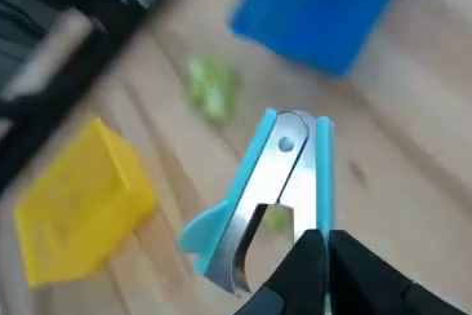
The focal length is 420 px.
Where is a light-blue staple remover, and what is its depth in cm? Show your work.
Location: (284, 177)
Edge pixels: (218, 285), (332, 123)
Size in pixels = √((332 − 218)² + (285 − 123)²) = 198 px
True size ≈ 5.8 cm
Depth = focal length × true size ÷ size in pixels = 420 × 5.8 ÷ 198 = 12.3 cm
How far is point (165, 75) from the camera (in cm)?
49.6
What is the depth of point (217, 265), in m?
0.124
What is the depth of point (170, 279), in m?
0.404
